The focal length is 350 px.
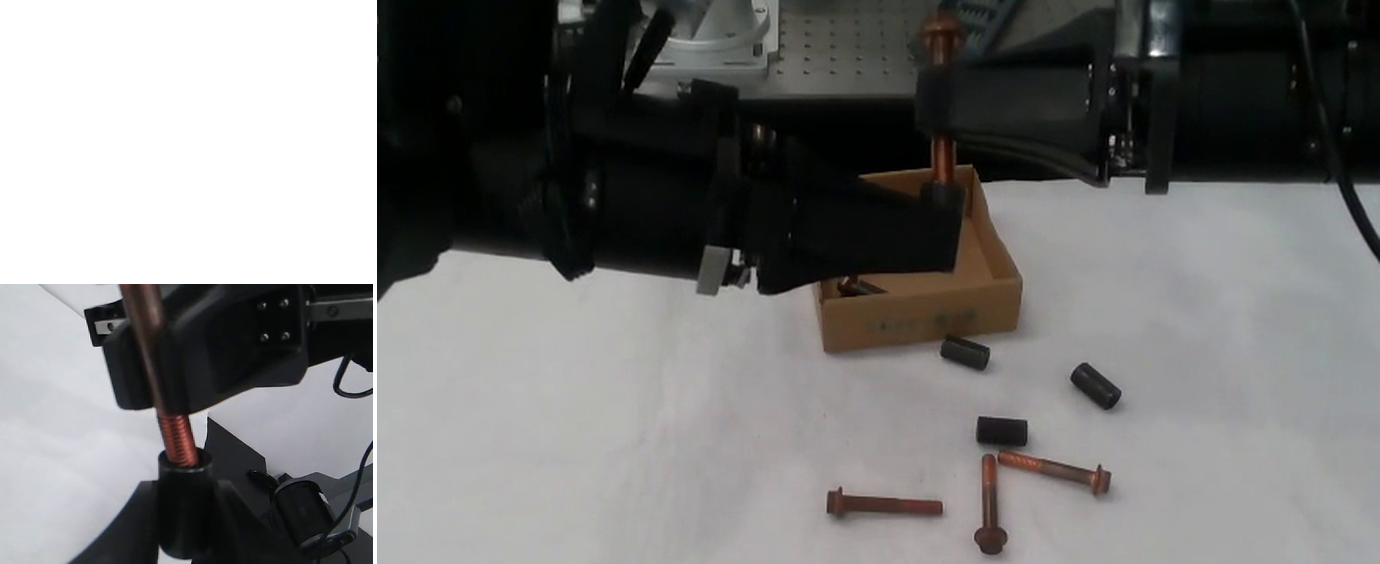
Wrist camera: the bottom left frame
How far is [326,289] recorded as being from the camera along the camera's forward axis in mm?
132

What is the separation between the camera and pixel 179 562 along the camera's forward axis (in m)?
0.463

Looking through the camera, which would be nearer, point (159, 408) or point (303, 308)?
point (159, 408)

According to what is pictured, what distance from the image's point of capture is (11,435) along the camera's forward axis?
1.422 feet

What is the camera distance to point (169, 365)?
9.4 cm

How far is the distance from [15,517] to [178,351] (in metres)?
0.350

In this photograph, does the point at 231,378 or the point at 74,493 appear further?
the point at 74,493

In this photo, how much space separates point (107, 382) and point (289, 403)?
35.9 centimetres

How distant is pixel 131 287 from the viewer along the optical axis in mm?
83

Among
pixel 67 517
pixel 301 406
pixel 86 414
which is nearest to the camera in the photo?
pixel 67 517

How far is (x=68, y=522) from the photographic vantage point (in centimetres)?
40.5

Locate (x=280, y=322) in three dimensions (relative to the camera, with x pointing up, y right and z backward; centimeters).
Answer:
(3.6, 3.3, -12.5)

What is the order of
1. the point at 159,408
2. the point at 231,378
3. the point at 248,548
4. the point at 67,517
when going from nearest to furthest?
the point at 248,548 → the point at 159,408 → the point at 231,378 → the point at 67,517

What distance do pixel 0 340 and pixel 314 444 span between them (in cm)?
61.4

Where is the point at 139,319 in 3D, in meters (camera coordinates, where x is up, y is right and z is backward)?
(0.026, -0.012, -0.087)

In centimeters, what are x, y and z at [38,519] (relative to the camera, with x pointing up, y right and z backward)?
(-10.3, -16.0, -38.6)

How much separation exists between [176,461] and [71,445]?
40.6 cm

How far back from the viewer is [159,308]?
0.288 feet

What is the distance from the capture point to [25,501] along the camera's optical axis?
39.0 cm

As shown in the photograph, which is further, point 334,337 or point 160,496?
point 334,337

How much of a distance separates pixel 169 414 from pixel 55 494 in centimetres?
36.1

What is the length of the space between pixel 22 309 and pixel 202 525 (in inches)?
24.66

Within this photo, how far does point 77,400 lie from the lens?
546 mm
